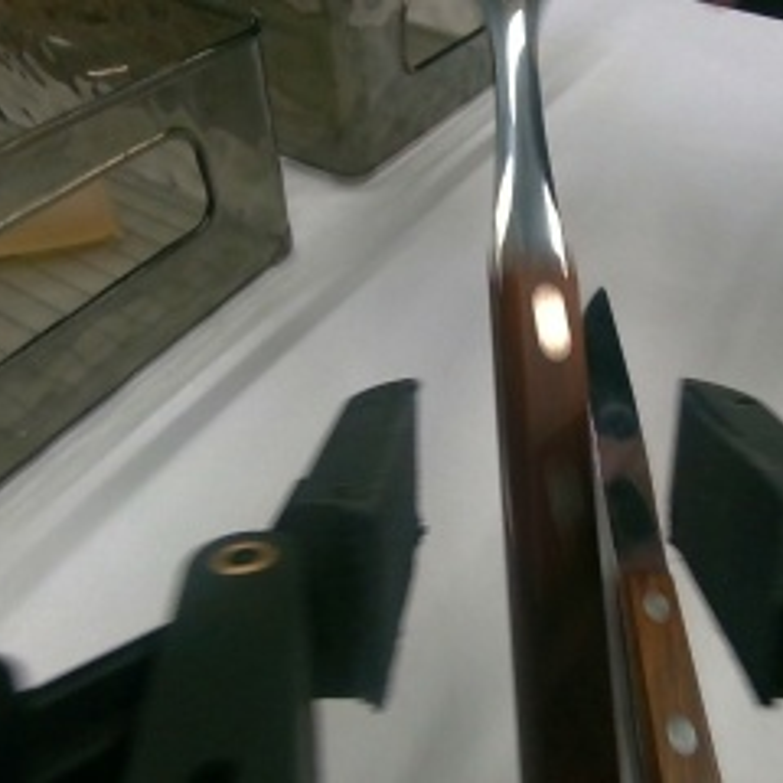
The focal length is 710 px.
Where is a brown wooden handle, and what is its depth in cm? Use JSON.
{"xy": [667, 703], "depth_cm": 14.5}
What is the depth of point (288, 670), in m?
0.055
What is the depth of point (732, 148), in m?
0.318
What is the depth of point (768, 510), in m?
0.075
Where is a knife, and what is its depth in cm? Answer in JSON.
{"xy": [637, 559], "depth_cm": 17.0}
